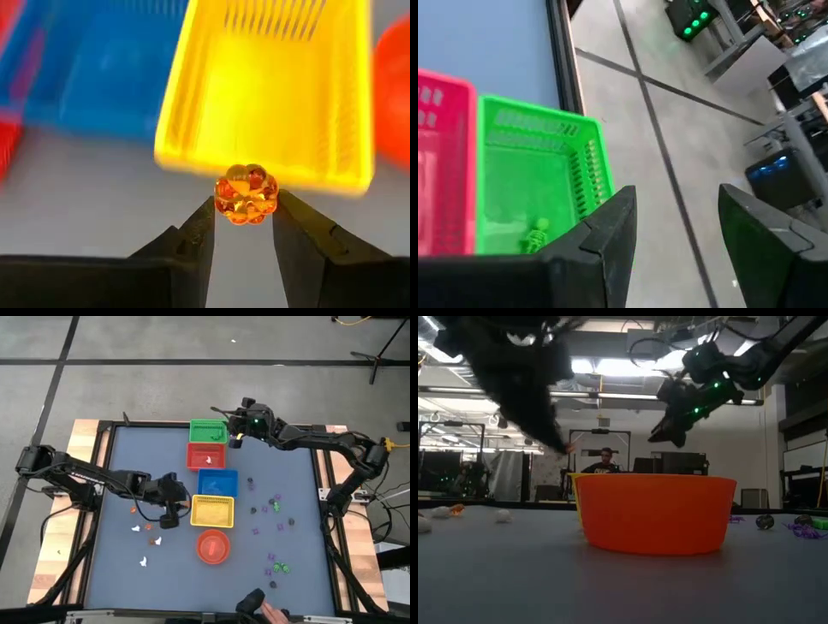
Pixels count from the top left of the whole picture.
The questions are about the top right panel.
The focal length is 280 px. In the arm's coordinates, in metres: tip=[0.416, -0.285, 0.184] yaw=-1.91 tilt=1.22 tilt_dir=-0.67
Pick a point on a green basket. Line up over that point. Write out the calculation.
Green basket: pixel (534, 185)
Spot straight below the gripper: (509, 295)
Offset right in the image ≈ -0.009 m (as if seen from straight overhead; perspective puts the point's pixel right of the landing spot)
Offset up in the image ≈ 0.097 m
Image right, in the arm's axes = (cos(yaw), sin(yaw)) = (cos(-1.91), sin(-1.91)) = (-0.333, -0.943)
Image up, in the arm's axes = (-sin(yaw), cos(yaw)) = (0.943, -0.333)
Move = offset right × image right + offset up × image up = -0.009 × (-0.333, -0.943) + 0.097 × (0.943, -0.333) = (0.094, -0.024) m
Target = tip + move = (0.416, -0.285) + (0.094, -0.024) = (0.510, -0.309) m
Length of the move = √(0.094² + (-0.024)²) = 0.097 m
Lined up before the move (within 0.02 m)? 0.097 ≥ 0.02, so no
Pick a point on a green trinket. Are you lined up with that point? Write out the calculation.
Green trinket: pixel (534, 234)
Spot straight below the gripper: (509, 295)
Offset right in the image ≈ 0.003 m
Offset up in the image ≈ 0.047 m
Image right, in the arm's axes = (cos(yaw), sin(yaw)) = (cos(-1.91), sin(-1.91)) = (-0.333, -0.943)
Image up, in the arm's axes = (-sin(yaw), cos(yaw)) = (0.943, -0.333)
Move = offset right × image right + offset up × image up = 0.003 × (-0.333, -0.943) + 0.047 × (0.943, -0.333) = (0.043, -0.018) m
Target = tip + move = (0.416, -0.285) + (0.043, -0.018) = (0.459, -0.303) m
Length of the move = √(0.043² + (-0.018)²) = 0.047 m
Lined up (within 0.02 m)? 0.047 ≥ 0.02, so no
